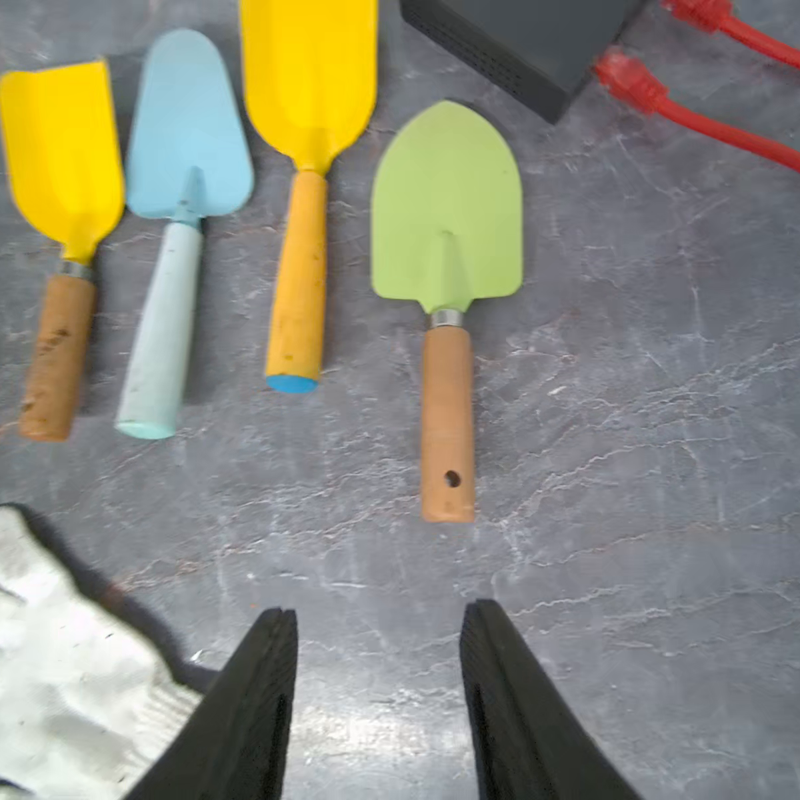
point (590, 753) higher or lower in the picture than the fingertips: lower
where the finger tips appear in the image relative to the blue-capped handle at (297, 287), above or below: below
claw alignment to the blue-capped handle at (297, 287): left 4.0 cm, then up 3.3 cm
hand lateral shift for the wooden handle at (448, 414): right 2.9 cm
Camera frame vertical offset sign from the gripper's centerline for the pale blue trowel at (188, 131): up
